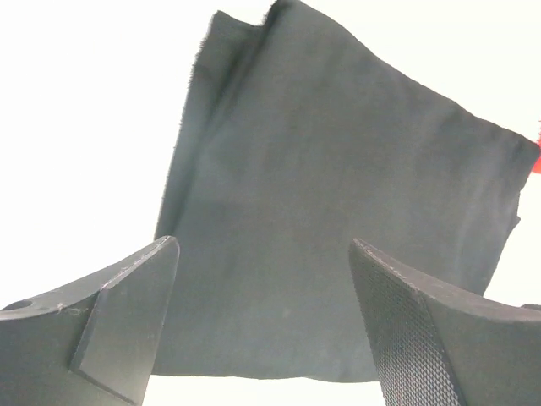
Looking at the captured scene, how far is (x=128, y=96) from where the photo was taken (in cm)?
18.4

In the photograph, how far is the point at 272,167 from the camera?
0.229 metres

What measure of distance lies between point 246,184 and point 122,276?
134 millimetres

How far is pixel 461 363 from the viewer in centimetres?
6.4

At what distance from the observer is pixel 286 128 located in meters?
0.227

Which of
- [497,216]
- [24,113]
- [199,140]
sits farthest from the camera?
[497,216]

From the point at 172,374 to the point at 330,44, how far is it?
25.6cm

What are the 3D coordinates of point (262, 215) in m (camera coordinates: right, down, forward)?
(-0.001, 0.006, 0.234)

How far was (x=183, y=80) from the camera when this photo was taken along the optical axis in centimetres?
19.4

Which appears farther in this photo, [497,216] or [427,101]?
[497,216]

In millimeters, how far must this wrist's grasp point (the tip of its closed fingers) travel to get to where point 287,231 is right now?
98

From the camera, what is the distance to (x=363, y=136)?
0.254m

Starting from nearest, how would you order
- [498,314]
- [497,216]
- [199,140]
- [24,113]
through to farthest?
[498,314]
[24,113]
[199,140]
[497,216]

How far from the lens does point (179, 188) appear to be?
207mm

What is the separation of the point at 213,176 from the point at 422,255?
0.216 m

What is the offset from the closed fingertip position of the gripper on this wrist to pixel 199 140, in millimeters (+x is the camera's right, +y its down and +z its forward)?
(-38, -58, 56)

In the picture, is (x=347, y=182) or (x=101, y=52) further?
(x=347, y=182)

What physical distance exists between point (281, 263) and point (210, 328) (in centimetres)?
7.0

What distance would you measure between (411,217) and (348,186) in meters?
0.078

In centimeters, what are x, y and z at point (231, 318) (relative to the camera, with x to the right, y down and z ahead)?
(-2.4, 8.2, 24.3)

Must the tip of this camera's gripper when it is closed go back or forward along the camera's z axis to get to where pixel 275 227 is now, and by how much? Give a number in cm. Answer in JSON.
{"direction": "forward", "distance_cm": 9.1}

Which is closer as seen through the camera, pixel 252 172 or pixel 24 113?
pixel 24 113

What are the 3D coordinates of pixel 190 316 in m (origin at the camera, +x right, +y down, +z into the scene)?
(-0.051, 0.077, 0.230)

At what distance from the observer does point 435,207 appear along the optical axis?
0.996 feet

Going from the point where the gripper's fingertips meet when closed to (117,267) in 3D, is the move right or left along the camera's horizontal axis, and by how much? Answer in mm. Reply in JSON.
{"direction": "left", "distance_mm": 46}

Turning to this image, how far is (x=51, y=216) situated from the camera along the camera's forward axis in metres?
0.182

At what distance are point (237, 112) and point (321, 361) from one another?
0.222 meters
